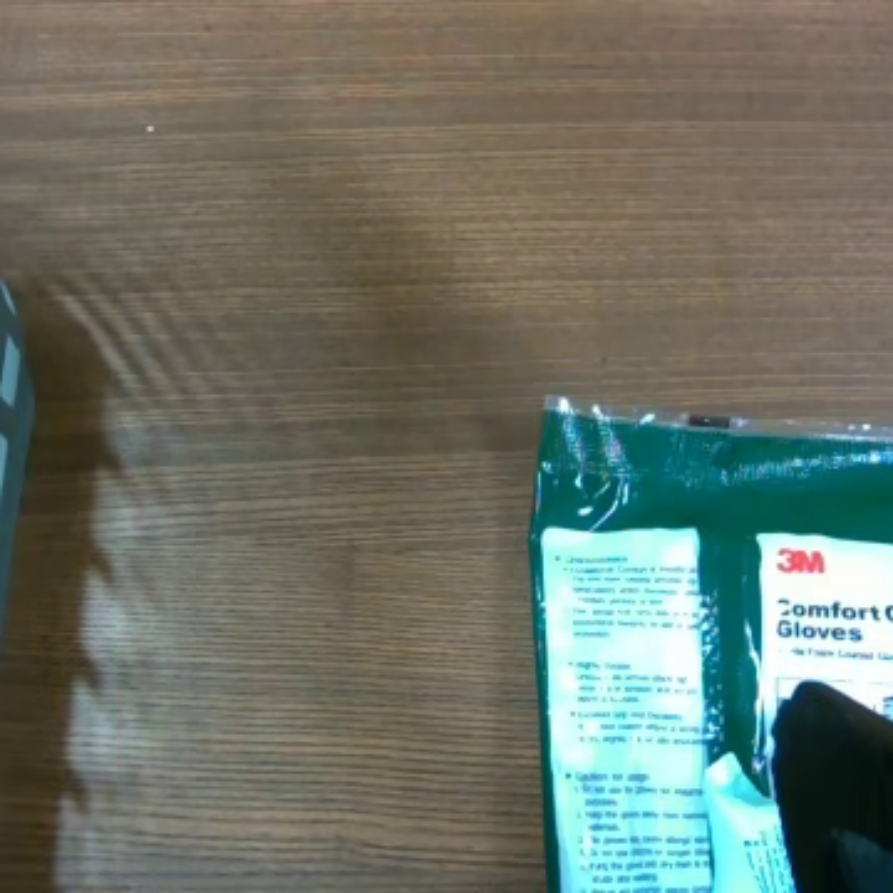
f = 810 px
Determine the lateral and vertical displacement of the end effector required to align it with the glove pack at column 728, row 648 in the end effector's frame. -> Move the gripper 12.0 centimeters right and 10.0 centimeters down.
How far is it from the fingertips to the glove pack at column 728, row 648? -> That's about 20.6 centimeters.
